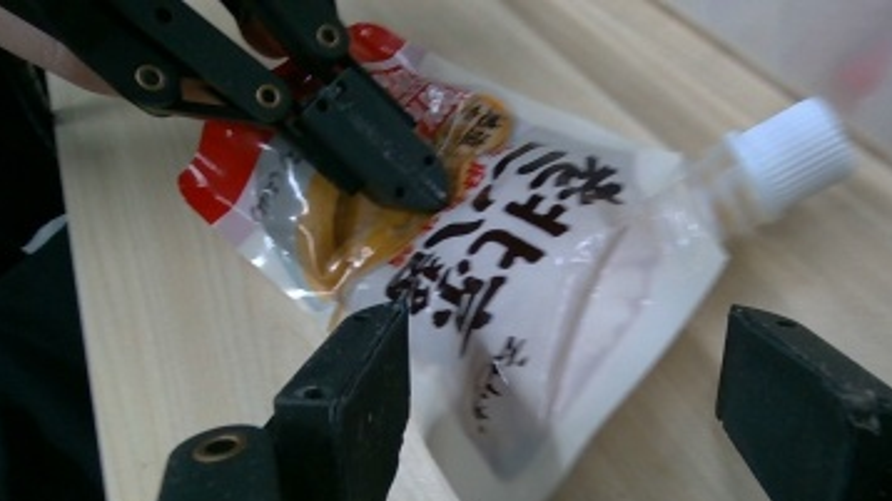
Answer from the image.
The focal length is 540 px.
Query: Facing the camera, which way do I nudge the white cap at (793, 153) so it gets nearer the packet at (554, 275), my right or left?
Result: Right.
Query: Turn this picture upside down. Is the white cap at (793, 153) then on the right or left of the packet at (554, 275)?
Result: Left.
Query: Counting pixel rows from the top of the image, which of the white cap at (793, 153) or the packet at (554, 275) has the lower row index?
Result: The white cap.
